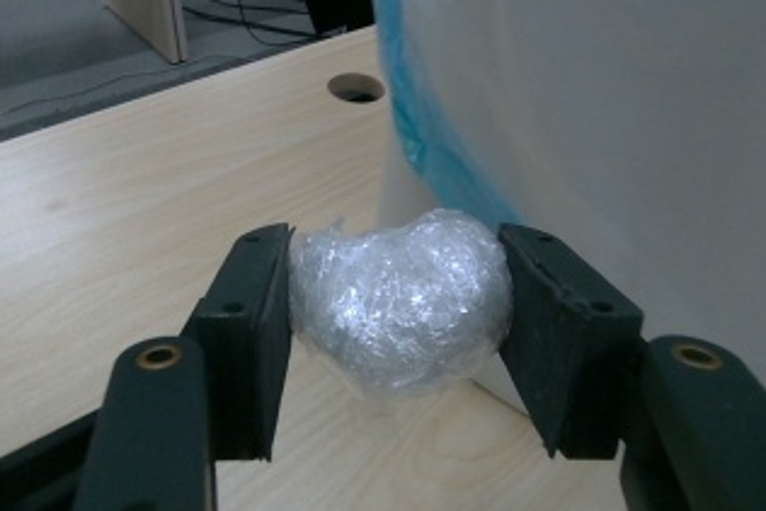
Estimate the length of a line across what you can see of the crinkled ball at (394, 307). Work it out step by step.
Physical size ≈ 3.8 cm
Edge pixels: (294, 325), (511, 287)
Size in the image = sqrt((511 - 294)^2 + (325 - 287)^2) = 220 px
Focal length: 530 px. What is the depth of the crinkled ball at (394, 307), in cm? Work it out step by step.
Depth = focal length * physical size / size in the image = 530 * 3.8 / 220 = 9.2 cm
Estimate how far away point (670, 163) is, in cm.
13.7
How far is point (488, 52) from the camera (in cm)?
15.2
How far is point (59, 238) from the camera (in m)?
0.305
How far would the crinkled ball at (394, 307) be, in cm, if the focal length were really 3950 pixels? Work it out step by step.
Depth = focal length * physical size / size in the image = 3950 * 3.8 / 220 = 68.2 cm
